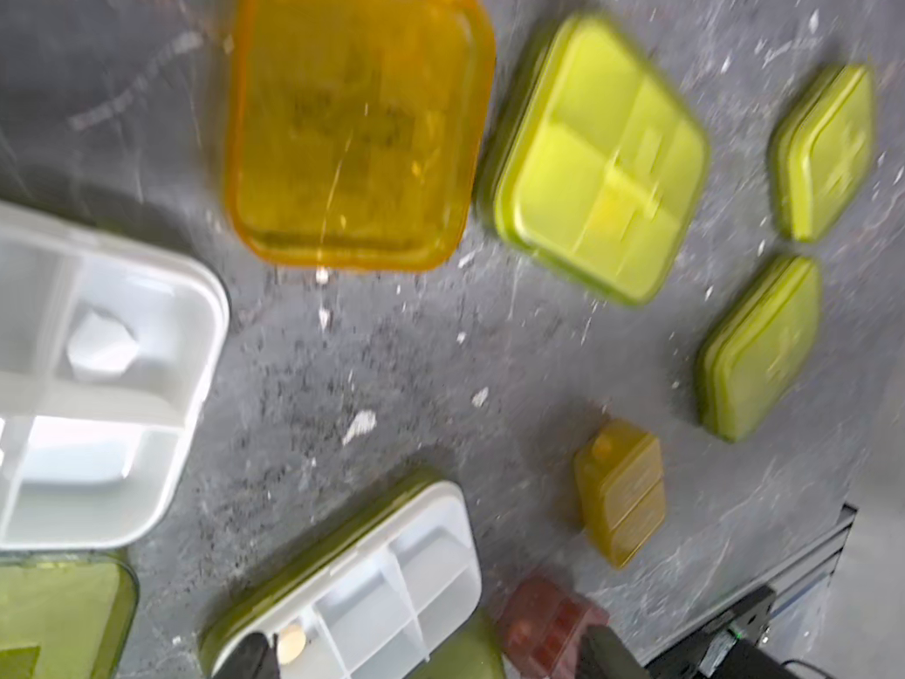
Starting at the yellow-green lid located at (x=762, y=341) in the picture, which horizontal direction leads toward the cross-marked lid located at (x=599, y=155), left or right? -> left
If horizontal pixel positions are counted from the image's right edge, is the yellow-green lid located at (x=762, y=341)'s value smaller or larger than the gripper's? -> smaller
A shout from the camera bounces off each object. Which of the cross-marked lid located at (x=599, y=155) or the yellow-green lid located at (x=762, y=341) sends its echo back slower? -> the yellow-green lid
